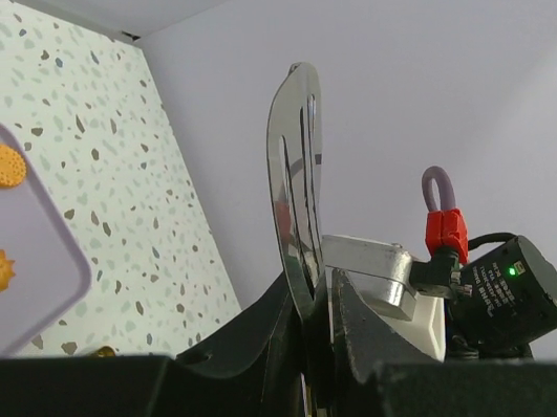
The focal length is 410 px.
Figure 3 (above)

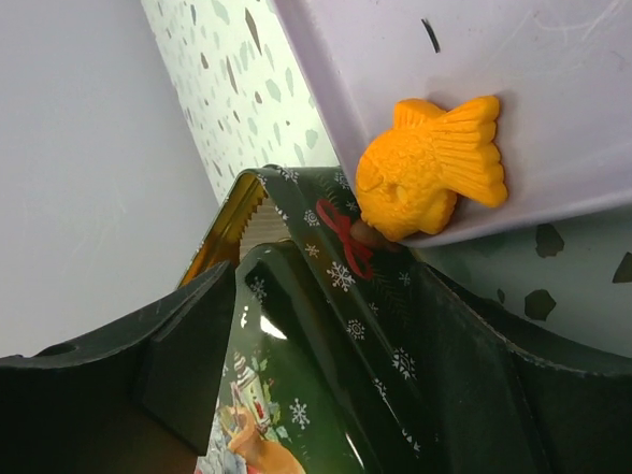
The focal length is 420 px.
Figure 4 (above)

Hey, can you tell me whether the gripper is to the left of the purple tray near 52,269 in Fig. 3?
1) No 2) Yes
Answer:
1
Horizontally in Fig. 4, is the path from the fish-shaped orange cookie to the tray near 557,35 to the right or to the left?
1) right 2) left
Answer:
1
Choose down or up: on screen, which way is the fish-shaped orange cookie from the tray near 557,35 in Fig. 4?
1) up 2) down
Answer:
2
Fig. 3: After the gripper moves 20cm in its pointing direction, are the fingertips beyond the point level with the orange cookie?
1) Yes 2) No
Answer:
2
